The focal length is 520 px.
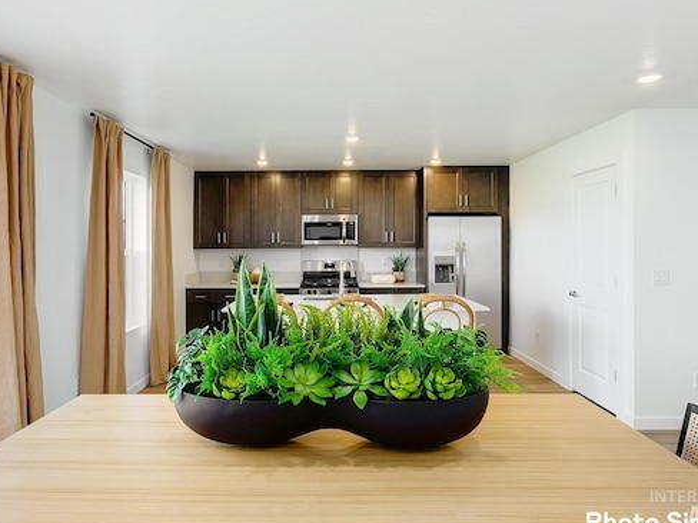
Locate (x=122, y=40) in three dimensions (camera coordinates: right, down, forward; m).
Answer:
(-1.09, -1.06, 2.44)

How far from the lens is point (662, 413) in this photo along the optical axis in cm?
395

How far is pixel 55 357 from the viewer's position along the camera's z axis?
11.0 feet

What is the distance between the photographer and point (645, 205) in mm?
3877

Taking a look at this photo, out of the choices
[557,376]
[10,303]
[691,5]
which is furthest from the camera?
[557,376]

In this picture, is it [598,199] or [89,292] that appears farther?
[598,199]

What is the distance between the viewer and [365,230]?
6728mm

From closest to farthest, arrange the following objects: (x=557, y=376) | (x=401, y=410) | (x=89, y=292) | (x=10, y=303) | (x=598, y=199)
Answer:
(x=401, y=410)
(x=10, y=303)
(x=89, y=292)
(x=598, y=199)
(x=557, y=376)

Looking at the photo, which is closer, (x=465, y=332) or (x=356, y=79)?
(x=465, y=332)

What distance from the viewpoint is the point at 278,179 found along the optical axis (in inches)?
263

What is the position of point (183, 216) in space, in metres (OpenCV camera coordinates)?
(-2.01, -0.55, 6.26)

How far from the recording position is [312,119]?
4.01 meters

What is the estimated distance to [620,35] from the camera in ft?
8.07

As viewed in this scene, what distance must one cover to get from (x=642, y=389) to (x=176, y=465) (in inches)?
152

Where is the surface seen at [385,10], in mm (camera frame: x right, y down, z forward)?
(150, -1046, 2159)

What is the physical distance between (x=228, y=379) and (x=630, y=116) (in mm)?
3907

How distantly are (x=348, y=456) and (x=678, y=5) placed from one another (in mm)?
2262

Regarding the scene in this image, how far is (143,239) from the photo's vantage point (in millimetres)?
5097

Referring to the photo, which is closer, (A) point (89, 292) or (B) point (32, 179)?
(B) point (32, 179)

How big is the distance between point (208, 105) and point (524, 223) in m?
3.93

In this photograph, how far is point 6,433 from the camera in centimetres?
262

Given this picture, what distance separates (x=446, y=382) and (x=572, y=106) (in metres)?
3.33

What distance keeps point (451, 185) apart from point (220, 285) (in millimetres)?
3120
